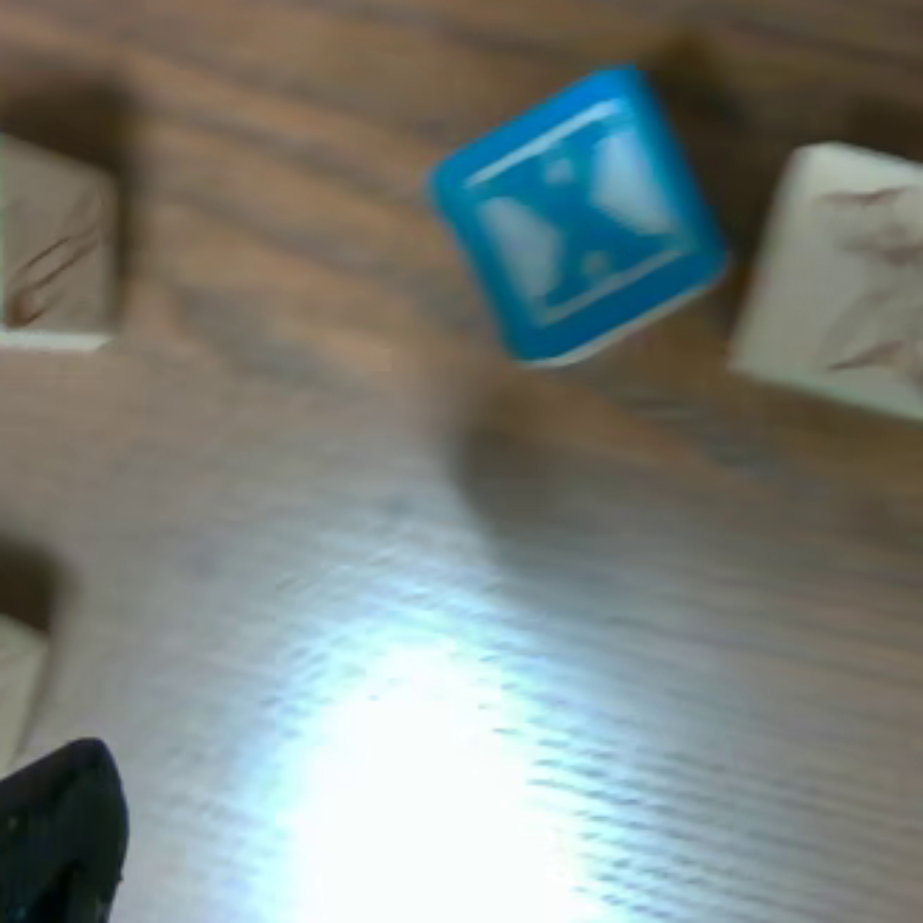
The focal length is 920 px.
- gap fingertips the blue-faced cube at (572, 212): 7.5 centimetres
